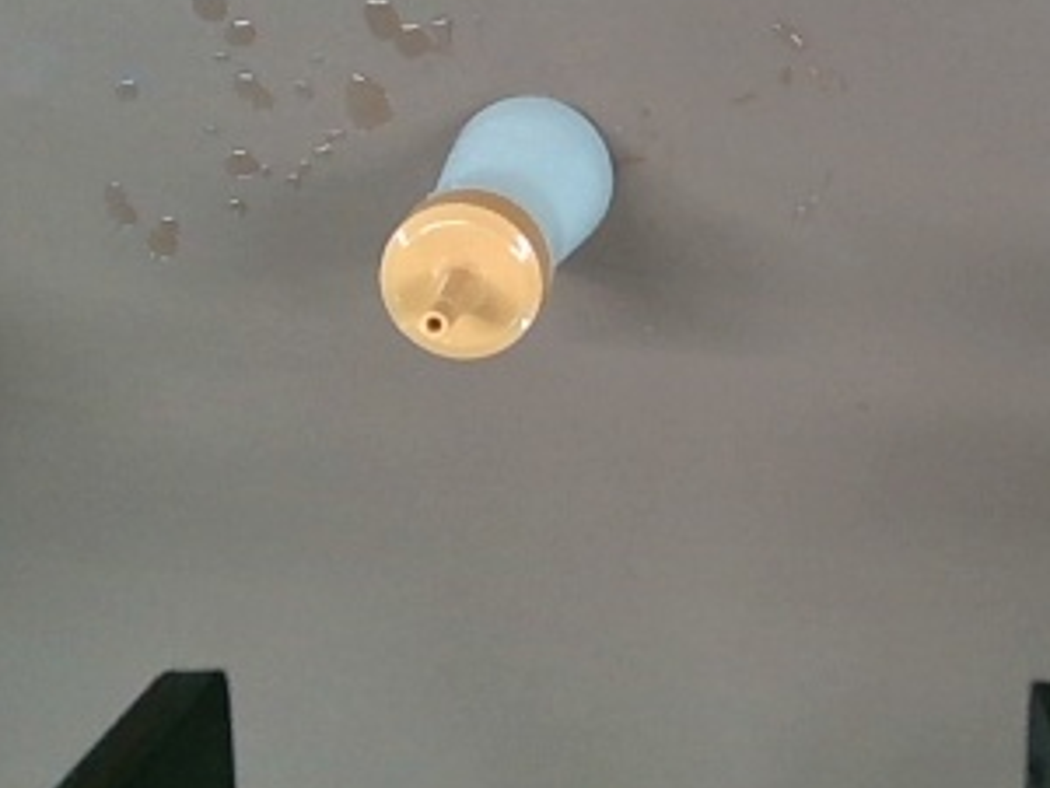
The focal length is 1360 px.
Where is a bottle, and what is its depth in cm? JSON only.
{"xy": [523, 194], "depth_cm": 47.3}
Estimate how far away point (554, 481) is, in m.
0.628
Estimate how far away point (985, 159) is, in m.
0.591
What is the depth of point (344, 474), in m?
0.627
